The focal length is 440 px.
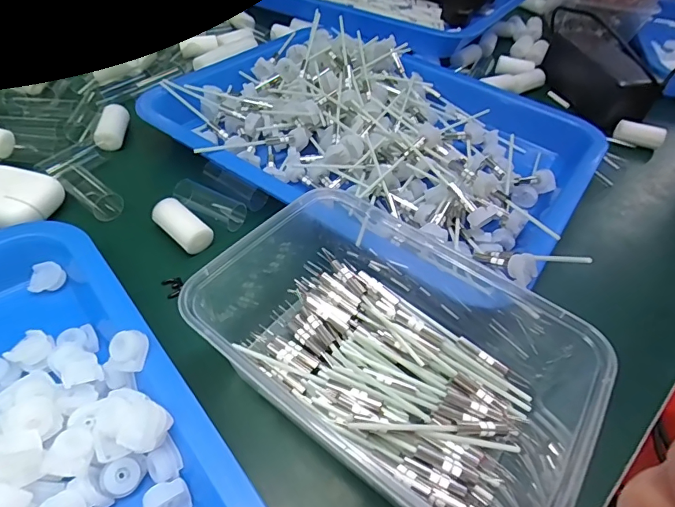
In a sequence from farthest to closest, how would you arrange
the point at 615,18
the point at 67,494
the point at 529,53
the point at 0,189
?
the point at 615,18 > the point at 529,53 > the point at 0,189 > the point at 67,494

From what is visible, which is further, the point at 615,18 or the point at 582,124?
the point at 615,18

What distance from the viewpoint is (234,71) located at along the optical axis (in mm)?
415

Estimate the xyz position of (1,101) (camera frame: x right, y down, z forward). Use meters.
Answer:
(-0.285, -0.129, 0.370)

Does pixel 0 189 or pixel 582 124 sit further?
pixel 582 124

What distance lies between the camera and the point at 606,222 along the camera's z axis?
347 millimetres

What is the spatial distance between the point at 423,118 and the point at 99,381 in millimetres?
329

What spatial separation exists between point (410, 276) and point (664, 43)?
1.999 feet

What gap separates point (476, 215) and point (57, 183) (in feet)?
0.94

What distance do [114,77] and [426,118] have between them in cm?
29.4

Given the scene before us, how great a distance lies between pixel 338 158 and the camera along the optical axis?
33.4cm

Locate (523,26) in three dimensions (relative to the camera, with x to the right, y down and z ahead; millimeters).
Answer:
(251, -306, 588)

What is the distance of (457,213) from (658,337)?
14.9cm

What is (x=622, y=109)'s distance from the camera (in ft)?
1.43

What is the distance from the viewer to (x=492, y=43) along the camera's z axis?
0.54 meters

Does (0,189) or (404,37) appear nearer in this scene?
(0,189)

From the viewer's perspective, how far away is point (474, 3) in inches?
22.60

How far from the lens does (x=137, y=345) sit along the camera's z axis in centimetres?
20.2

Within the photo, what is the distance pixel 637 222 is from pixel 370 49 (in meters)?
0.27

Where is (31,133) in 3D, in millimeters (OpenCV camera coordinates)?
(-240, -94, 342)

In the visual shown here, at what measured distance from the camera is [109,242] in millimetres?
290

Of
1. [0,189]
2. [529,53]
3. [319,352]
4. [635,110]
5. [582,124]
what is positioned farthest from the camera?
[529,53]

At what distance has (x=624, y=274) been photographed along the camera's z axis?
31.1 cm
